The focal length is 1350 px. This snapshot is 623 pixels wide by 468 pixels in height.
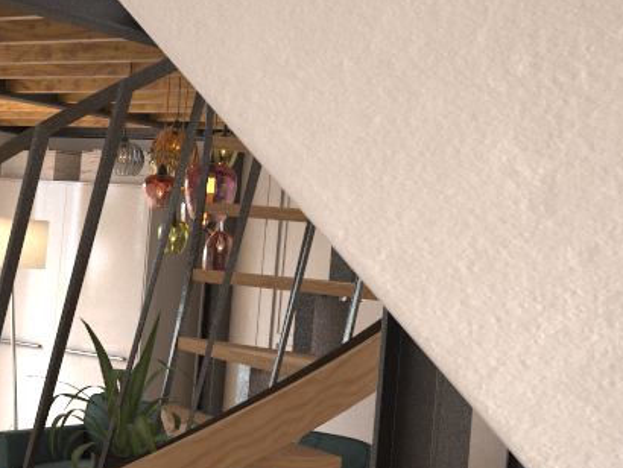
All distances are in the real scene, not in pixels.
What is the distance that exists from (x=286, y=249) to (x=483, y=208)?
8.09 meters

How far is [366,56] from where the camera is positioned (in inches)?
20.2

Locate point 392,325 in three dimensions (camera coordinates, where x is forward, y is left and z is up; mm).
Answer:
(2578, -154, -175)

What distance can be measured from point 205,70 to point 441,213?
0.13 metres

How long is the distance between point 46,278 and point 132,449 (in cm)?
537

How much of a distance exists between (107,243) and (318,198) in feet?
27.0

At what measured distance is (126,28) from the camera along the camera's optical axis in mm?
4529

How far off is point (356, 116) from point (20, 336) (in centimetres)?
879

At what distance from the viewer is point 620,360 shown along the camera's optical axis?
1.49 feet

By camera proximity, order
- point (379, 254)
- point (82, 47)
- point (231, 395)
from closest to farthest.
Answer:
1. point (379, 254)
2. point (82, 47)
3. point (231, 395)

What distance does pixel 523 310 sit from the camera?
18.6 inches

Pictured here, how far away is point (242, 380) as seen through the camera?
4053 mm

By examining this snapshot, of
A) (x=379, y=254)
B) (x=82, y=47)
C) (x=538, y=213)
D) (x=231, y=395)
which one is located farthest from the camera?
(x=231, y=395)

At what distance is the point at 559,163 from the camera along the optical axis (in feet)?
1.54

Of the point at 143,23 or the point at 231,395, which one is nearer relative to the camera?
the point at 143,23

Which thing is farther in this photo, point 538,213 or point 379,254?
point 379,254

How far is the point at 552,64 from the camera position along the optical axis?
47 cm

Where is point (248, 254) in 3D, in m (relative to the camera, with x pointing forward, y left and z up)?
(8.75, 0.41, -0.13)

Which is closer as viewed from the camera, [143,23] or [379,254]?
[379,254]

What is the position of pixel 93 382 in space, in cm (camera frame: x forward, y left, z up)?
(865, 141, -95)

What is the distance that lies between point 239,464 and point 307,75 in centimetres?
304

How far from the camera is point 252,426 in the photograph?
350cm

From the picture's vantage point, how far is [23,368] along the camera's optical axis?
901 centimetres
